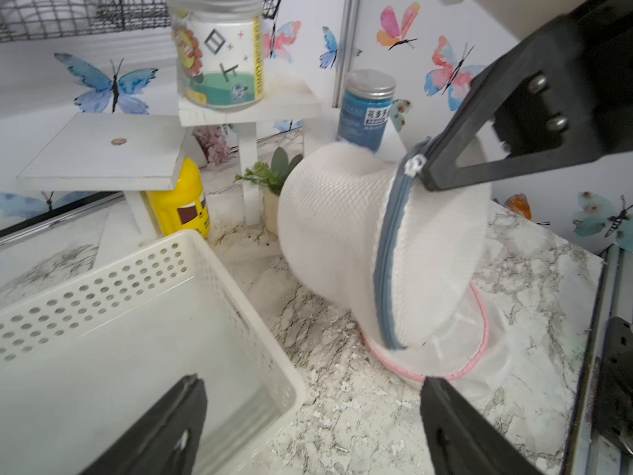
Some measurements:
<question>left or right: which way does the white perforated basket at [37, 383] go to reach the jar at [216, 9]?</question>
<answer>Right</answer>
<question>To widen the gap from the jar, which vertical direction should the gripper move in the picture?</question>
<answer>Down</answer>
